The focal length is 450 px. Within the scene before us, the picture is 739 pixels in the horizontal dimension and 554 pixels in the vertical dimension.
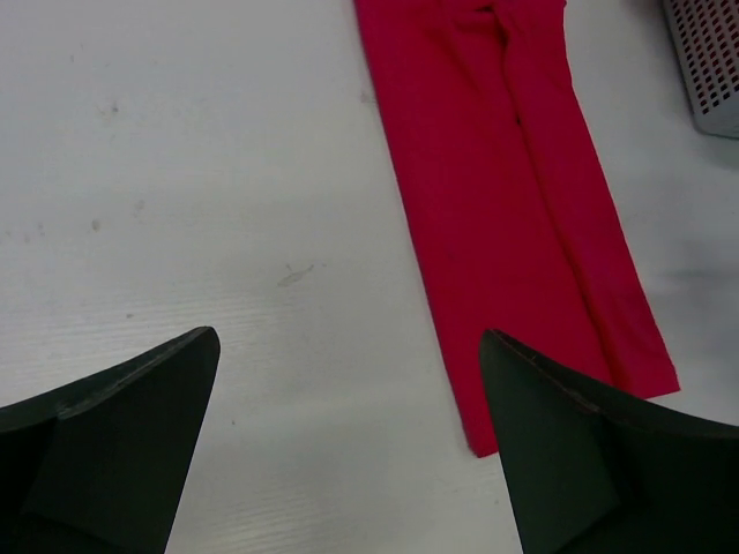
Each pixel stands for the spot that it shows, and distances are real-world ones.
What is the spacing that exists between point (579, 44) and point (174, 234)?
47.6 cm

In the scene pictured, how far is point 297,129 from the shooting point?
0.350 m

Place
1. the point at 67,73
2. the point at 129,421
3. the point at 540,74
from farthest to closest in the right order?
the point at 540,74 → the point at 67,73 → the point at 129,421

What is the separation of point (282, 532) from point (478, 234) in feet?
0.866

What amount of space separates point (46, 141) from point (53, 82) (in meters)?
0.044

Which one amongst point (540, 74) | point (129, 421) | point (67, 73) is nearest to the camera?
point (129, 421)

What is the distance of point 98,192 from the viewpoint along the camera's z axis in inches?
11.37

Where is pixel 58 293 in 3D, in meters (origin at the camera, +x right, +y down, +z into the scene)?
(-0.183, 0.006, 0.267)

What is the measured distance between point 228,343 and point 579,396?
245 millimetres

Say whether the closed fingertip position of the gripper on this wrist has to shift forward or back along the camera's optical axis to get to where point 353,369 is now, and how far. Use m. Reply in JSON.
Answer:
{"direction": "forward", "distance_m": 0.169}

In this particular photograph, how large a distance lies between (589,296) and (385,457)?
0.230m

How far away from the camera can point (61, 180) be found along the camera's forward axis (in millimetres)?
283

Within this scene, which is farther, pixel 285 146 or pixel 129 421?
pixel 285 146

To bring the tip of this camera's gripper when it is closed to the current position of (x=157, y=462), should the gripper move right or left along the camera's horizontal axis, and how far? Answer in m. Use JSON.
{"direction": "left", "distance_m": 0.044}

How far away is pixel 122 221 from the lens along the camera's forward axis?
0.290 meters

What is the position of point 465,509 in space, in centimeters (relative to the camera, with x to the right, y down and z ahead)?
(7.3, 16.2, 32.1)

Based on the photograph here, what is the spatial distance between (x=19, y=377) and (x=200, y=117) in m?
0.203

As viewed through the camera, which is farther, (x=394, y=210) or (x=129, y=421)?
(x=394, y=210)

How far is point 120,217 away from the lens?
0.290 metres

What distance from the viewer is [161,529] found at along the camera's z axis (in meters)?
0.109

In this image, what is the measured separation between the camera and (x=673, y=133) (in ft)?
1.690

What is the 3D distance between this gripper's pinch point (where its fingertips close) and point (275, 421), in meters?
0.168

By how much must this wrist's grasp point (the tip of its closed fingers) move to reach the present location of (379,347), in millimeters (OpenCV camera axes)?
(16, 29, 179)

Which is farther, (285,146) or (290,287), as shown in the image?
(285,146)

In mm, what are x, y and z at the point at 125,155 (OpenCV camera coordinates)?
(-161, -87, 300)

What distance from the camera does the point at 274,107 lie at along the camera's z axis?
1.138 feet

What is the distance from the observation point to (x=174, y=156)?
1.022ft
